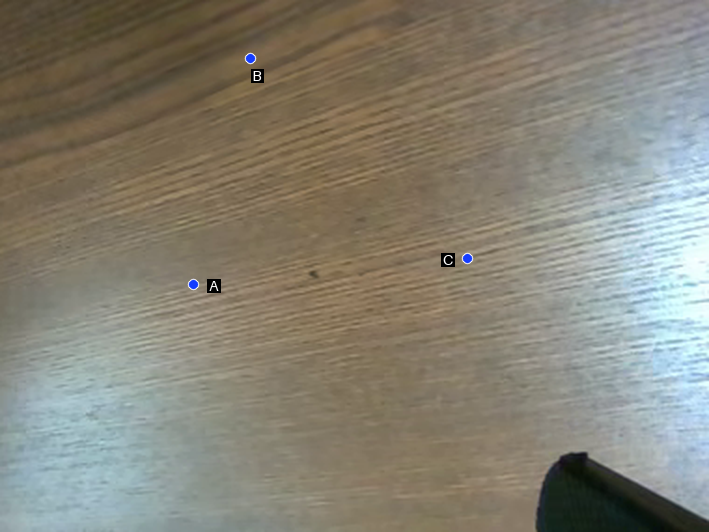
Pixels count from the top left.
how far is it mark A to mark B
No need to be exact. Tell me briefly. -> Around 0.09 metres.
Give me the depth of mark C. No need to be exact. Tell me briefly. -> Somewhere near 0.21 metres.
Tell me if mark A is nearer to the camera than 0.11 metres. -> No.
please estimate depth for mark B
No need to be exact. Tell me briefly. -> Roughly 0.18 metres.
